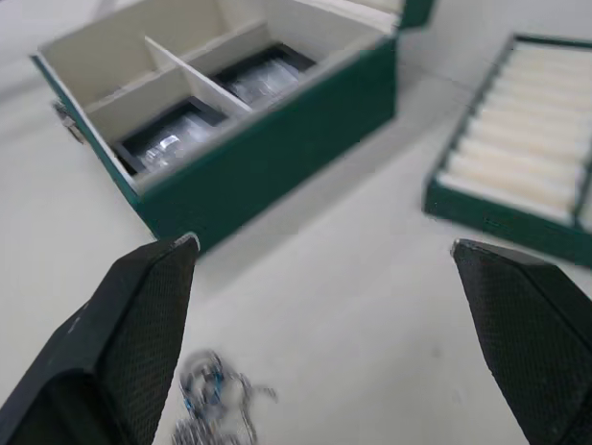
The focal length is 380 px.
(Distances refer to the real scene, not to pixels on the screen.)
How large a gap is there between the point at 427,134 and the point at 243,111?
0.386 ft

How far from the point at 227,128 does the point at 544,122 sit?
171 millimetres

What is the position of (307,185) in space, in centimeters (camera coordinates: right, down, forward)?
(0.7, -2.2, 23.0)

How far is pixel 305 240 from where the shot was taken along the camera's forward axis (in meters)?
0.204

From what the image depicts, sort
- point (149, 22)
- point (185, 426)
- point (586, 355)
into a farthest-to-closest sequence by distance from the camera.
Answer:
point (149, 22), point (185, 426), point (586, 355)

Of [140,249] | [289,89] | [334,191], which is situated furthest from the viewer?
[334,191]

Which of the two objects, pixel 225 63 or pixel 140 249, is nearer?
pixel 140 249

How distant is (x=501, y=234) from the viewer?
18.0 centimetres

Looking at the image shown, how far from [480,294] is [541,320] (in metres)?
0.022

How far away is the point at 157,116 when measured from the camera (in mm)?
272

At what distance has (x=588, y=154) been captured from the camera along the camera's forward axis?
18.3cm

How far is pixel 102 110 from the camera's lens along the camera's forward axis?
10.52 inches

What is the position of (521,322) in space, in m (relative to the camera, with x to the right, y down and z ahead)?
(0.044, 0.020, 0.073)

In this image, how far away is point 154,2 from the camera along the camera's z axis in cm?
31.9

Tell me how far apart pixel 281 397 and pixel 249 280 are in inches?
2.40

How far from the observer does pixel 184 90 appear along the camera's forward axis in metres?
0.293

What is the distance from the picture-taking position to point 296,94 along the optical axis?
191mm

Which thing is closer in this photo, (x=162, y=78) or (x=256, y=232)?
(x=256, y=232)

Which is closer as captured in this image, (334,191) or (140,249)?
(140,249)

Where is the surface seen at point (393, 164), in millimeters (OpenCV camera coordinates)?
(59, -34, 226)

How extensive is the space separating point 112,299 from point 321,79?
0.538ft

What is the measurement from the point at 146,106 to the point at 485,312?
27.6 cm

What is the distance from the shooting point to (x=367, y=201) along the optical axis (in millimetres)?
213
